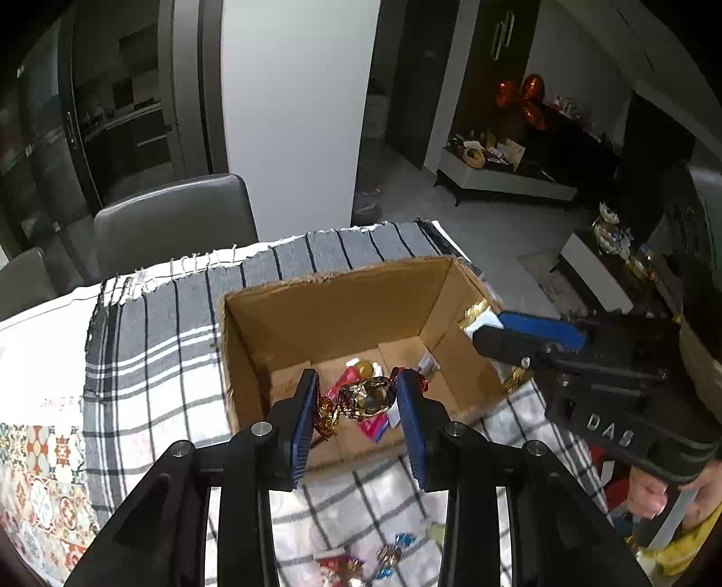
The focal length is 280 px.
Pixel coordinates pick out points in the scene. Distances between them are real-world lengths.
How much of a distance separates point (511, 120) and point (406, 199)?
1.325m

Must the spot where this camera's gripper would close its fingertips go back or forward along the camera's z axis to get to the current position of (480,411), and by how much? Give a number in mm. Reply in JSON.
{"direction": "forward", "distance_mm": 43}

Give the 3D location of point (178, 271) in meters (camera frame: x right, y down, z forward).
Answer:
(-0.321, -0.064, 0.418)

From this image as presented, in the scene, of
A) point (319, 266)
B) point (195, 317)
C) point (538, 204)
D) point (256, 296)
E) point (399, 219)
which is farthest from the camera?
point (538, 204)

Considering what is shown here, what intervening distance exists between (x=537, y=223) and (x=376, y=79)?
2.404m

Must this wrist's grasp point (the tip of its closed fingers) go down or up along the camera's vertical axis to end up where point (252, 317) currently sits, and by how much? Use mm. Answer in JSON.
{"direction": "up", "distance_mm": 25}

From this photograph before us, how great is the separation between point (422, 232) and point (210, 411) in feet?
1.629

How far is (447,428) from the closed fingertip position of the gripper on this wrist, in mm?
60

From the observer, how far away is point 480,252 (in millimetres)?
1768

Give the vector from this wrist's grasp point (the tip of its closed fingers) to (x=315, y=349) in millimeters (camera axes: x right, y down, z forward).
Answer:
(-49, 14, 184)

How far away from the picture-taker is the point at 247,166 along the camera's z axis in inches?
40.69

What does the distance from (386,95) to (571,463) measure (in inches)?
141.01

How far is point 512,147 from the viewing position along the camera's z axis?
1.898 meters

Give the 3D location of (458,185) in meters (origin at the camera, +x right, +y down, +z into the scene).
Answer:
(0.875, -1.054, 2.139)

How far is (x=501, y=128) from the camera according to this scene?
6.221 ft

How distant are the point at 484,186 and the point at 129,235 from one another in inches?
93.74

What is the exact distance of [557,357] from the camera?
0.095 m

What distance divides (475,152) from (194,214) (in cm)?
209.8

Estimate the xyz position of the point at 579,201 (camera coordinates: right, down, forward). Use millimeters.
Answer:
(2966, -1414, 2640)

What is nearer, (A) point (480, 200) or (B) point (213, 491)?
(B) point (213, 491)

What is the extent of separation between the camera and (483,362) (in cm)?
26.7

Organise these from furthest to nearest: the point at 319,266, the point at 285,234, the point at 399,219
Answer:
1. the point at 399,219
2. the point at 285,234
3. the point at 319,266

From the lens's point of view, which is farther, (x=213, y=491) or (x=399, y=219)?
(x=399, y=219)

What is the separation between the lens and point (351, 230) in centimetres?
52.3

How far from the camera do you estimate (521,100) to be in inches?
62.32

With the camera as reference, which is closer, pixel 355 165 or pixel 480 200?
pixel 355 165

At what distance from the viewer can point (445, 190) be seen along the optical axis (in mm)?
2312
